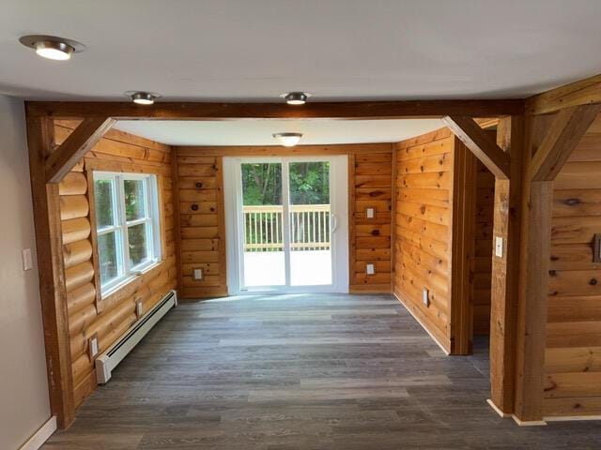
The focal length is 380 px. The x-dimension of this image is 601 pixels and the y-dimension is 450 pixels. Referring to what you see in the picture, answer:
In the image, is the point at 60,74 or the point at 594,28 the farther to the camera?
the point at 60,74

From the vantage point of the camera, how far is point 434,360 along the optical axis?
10.4 ft

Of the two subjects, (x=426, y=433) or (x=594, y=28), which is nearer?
(x=594, y=28)

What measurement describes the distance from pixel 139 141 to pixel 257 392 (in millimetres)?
2670

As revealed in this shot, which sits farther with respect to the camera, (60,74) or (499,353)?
(499,353)

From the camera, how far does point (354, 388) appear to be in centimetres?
273

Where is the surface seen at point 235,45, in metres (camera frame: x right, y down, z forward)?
(-0.22, -0.61, 1.28)

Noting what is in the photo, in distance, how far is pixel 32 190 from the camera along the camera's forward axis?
2.17 meters

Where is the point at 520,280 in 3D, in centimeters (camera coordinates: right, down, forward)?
(132, 33, 228)

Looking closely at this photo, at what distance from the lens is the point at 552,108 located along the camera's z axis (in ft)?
6.54

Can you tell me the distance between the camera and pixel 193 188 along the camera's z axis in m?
4.88

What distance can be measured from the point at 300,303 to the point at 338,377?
187 cm

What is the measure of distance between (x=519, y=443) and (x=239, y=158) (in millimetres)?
4003

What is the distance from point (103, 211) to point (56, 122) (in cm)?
95

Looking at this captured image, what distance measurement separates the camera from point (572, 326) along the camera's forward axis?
7.56 feet

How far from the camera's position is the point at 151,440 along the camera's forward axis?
223cm

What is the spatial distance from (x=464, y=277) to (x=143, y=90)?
2.76 metres

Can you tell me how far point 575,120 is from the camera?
1912mm

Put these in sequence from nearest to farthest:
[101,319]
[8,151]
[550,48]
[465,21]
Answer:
[465,21]
[550,48]
[8,151]
[101,319]

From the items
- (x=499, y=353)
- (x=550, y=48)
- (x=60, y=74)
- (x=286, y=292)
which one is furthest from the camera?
(x=286, y=292)

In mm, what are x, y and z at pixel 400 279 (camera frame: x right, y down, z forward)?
(1264, 694, 4805)

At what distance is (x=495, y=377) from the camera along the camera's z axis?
96.5 inches

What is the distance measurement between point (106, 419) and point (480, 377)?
264cm
